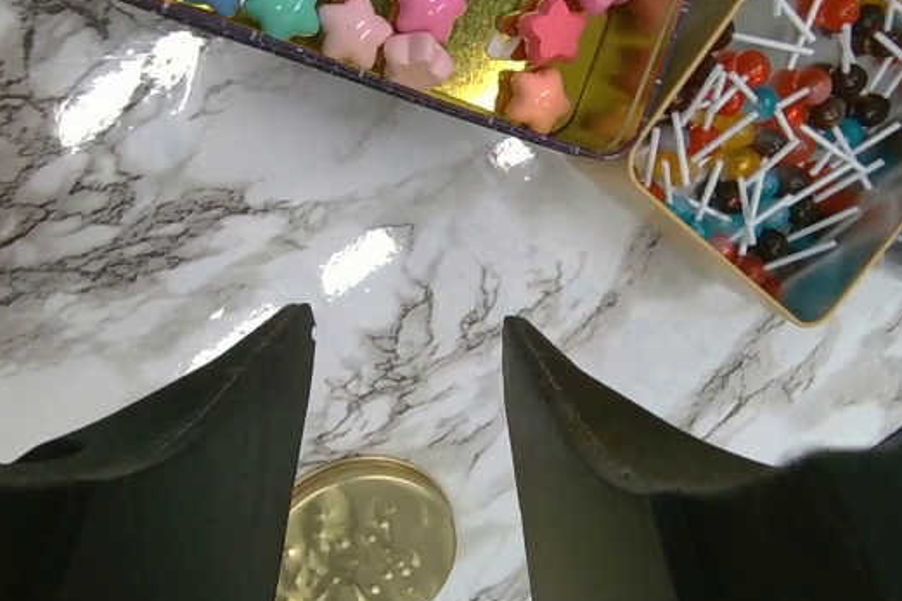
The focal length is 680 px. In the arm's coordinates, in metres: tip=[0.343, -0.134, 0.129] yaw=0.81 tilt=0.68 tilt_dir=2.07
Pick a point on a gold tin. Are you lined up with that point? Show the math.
Gold tin: pixel (371, 541)
Going straight down, the gripper lands at: (344, 230)
Error right in the picture ~ 0.006 m
Error up in the picture ~ -0.132 m
Picture right, in the arm's axes = (cos(yaw), sin(yaw)) = (cos(0.81), sin(0.81)) = (0.689, 0.724)
Picture up, in the arm's axes = (-sin(yaw), cos(yaw)) = (-0.724, 0.689)
Move = error right * picture right + error up * picture up = 0.006 * (0.689, 0.724) + (-0.132) * (-0.724, 0.689) = (0.100, -0.087) m
Goal = tip + move = (0.343, -0.134) + (0.100, -0.087) = (0.443, -0.221) m
Length of the move = sqrt(0.100**2 + (-0.087)**2) = 0.133 m
Lined up (within 0.02 m)? 0.133 >= 0.02, so no
